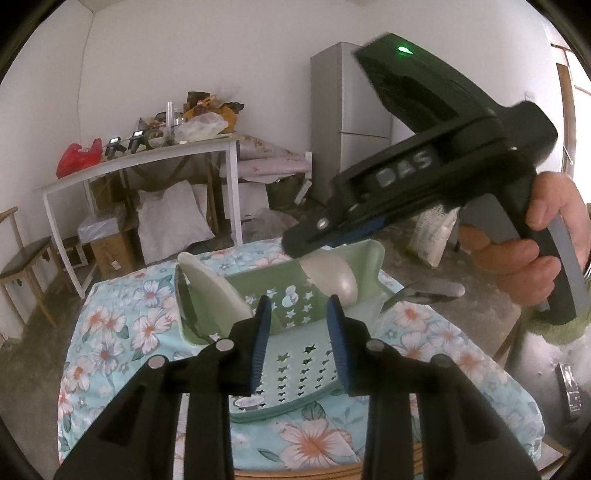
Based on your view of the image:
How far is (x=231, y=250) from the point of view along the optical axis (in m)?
0.42

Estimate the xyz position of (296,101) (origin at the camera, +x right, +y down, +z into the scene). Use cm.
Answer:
(1.4, -147.9, 195.0)

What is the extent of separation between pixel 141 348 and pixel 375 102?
2207 mm

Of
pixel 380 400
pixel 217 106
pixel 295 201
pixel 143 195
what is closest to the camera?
pixel 380 400

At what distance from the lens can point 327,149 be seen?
1924 millimetres

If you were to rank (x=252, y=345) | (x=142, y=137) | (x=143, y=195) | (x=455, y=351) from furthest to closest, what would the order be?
(x=143, y=195) → (x=142, y=137) → (x=455, y=351) → (x=252, y=345)

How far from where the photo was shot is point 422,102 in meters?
0.08

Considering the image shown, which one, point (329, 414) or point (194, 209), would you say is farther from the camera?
point (194, 209)

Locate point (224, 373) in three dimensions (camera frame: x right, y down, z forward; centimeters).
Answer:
(-2.4, 4.2, 6.5)

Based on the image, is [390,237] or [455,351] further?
[390,237]

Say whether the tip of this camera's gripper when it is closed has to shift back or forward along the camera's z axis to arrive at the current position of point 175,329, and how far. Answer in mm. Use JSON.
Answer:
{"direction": "forward", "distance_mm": 125}

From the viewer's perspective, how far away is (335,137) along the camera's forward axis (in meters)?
1.77

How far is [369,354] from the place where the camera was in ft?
0.24

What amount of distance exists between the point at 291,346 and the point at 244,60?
2374 mm

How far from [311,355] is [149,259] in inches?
57.10

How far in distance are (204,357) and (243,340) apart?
1.8 centimetres

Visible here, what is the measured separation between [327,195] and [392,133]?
914 millimetres

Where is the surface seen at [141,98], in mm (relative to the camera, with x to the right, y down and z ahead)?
(-1395, -1358, 1365)

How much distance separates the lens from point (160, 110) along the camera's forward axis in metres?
1.50

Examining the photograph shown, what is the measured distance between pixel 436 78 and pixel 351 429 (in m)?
0.27

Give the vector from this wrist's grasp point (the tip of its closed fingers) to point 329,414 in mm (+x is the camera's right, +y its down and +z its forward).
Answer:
(35, 130, 49)

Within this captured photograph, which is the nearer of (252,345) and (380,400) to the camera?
(380,400)

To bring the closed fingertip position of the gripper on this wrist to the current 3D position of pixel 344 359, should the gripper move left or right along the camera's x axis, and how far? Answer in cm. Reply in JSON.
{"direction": "right", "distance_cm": 1.8}

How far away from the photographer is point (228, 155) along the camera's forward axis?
915mm

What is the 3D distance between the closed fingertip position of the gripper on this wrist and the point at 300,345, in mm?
25

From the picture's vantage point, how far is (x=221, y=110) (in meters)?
1.50

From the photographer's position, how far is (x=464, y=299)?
99.8 cm
